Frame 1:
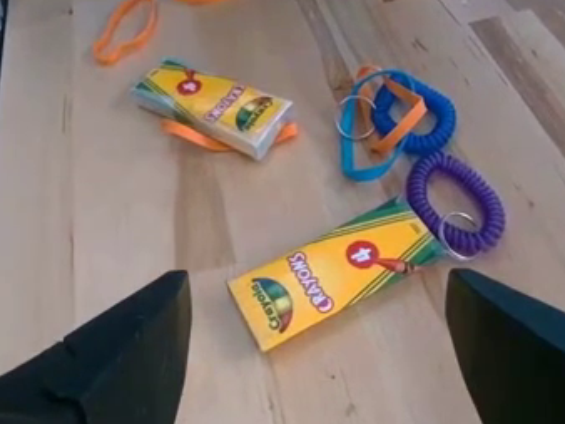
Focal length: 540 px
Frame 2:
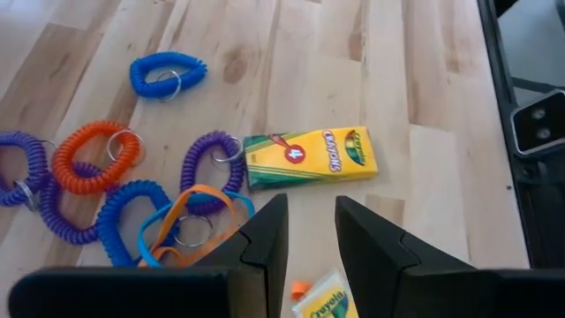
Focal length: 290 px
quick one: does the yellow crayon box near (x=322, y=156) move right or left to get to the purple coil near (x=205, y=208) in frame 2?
Left.
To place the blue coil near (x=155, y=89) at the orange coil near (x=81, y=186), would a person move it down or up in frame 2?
Down.
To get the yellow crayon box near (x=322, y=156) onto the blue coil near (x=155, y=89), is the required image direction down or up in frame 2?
Up.
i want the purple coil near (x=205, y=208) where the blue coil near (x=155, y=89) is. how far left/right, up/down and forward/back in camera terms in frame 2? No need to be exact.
Left by 4 centimeters, up by 8 centimeters, forward by 3 centimeters.
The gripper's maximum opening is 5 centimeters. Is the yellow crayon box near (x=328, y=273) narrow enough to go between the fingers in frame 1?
Yes.
